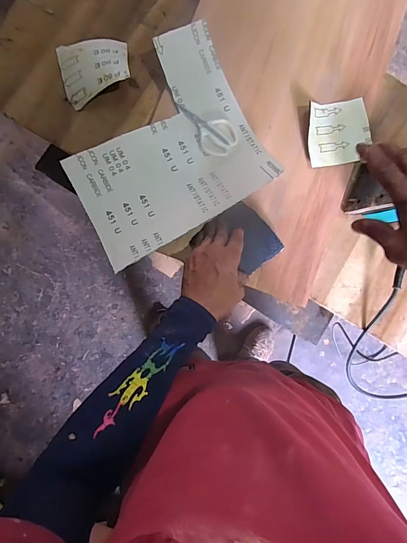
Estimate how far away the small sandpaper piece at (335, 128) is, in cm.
59.2
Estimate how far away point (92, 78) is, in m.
0.544
